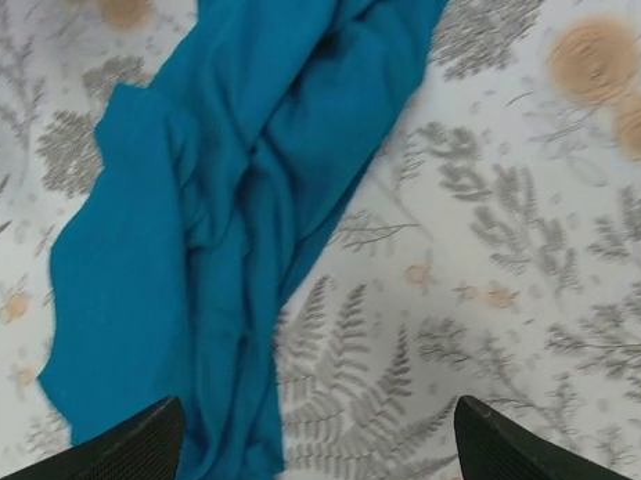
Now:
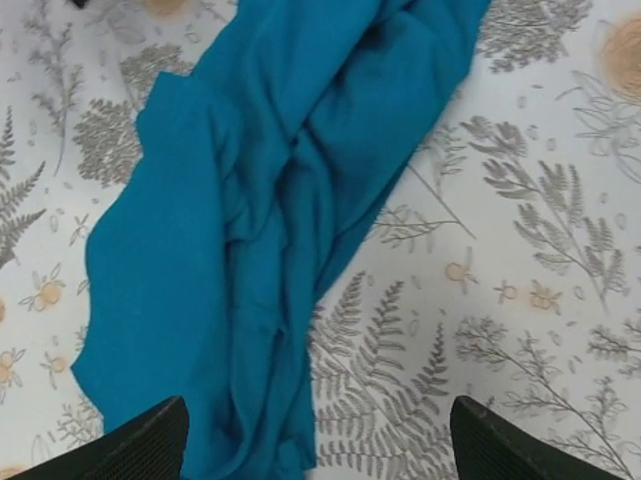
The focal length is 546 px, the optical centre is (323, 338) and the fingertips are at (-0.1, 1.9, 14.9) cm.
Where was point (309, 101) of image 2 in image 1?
[266, 110]
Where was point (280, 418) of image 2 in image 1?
[247, 423]
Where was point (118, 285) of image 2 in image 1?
[82, 295]
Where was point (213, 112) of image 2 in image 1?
[170, 122]
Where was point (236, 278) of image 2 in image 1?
[198, 285]
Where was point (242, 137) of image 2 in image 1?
[200, 146]
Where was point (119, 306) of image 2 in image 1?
[83, 315]
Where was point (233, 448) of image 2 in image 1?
[200, 454]
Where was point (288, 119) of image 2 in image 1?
[246, 127]
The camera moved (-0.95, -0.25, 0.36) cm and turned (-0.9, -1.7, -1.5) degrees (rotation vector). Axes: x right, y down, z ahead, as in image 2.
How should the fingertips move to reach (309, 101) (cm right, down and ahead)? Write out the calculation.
In image 1: (266, 110)
Lens distortion: small
Without the rotation = (266, 110) rotated by (0.9, 1.7, 1.5) degrees = (288, 99)
Parallax in x = 288 − 309 = -21 px
Pixels from centre = 288 − 323 = -35 px
Depth = (focal length × move right − pixels from centre × move ahead) / parallax = (546 × (-0.95) − (-35) × 0.36) / (-21) = (-518.7 − (-12.6)) / (-21) = -506.1 / (-21) = 24.1 cm
Right of the camera = (x − centre x) × depth / focal length = (309 − 323) × 24.1 / 546 = -0.6 cm
Down from the camera = (y − centre y) × depth / focal length = (101 − 338) × 24.1 / 546 = -10.5 cm
From the fingertips = (right, down, depth) − fingertips = (-0.6, -10.5, 24.1) − (-0.1, 1.9, 14.9) = (-0.5, -12.4, 9.2) cm
Between the fingers? no
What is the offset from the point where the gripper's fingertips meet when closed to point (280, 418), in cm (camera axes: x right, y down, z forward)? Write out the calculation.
In image 1: (247, 423)
Lens distortion: small
Without the rotation = (247, 423) rotated by (0.9, 1.7, 1.5) degrees = (262, 412)
Parallax in x = 262 − 280 = -18 px
Pixels from centre = 262 − 323 = -61 px
Depth = (focal length × move right − pixels from centre × move ahead) / parallax = (546 × (-0.95) − (-61) × 0.36) / (-18) = (-518.7 − (-21.96)) / (-18) = -496.74 / (-18) = 27.6 cm
Right of the camera = (x − centre x) × depth / focal length = (280 − 323) × 27.6 / 546 = -2.2 cm
Down from the camera = (y − centre y) × depth / focal length = (418 − 338) × 27.6 / 546 = 4.0 cm
From the fingertips = (right, down, depth) − fingertips = (-2.2, 4.0, 27.6) − (-0.1, 1.9, 14.9) = (-2.1, 2.1, 12.7) cm
Between the fingers? no
